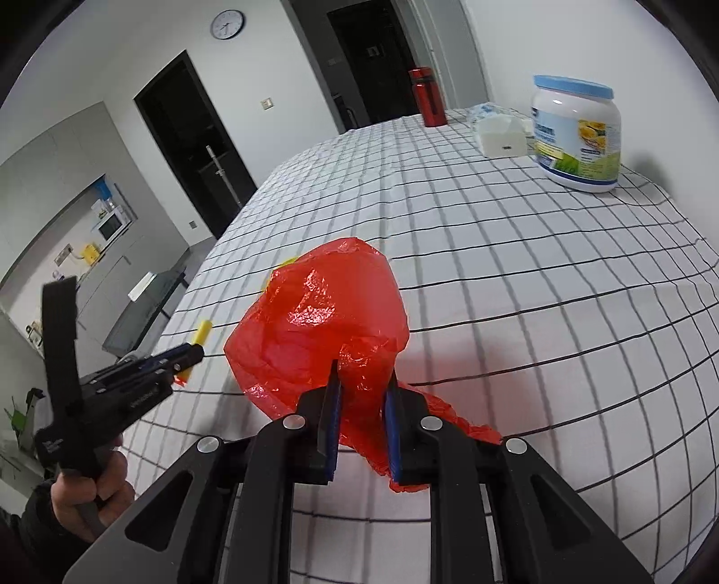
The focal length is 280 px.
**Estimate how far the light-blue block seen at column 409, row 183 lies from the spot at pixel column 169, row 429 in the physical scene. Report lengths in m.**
Light-blue block not found

**How far is it from the red plastic bag seen at column 324, row 324 over to the spot at pixel column 543, row 489 in m?**
0.095 metres

**How far is the spot at pixel column 587, row 246 from where the picture was taken in m?**
0.207 metres

